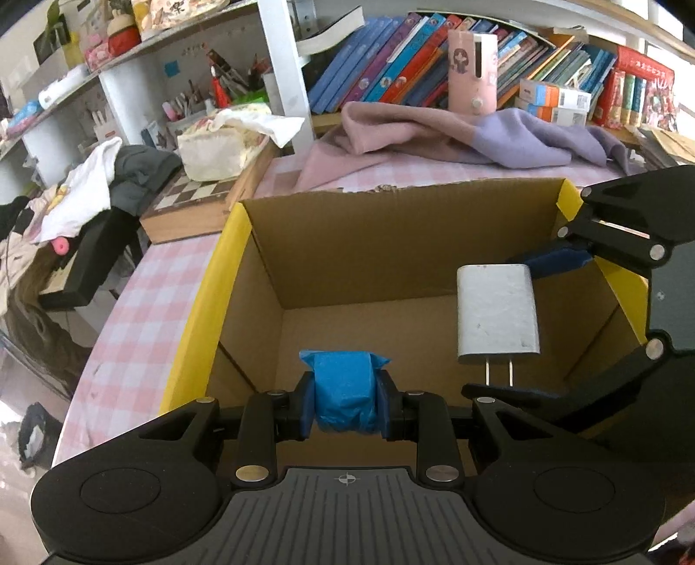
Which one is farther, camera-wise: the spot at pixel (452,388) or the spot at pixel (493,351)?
the spot at pixel (452,388)
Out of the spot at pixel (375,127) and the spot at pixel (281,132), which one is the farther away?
the spot at pixel (375,127)
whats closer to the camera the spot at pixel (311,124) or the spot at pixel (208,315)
the spot at pixel (208,315)
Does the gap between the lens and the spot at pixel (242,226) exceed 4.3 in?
yes
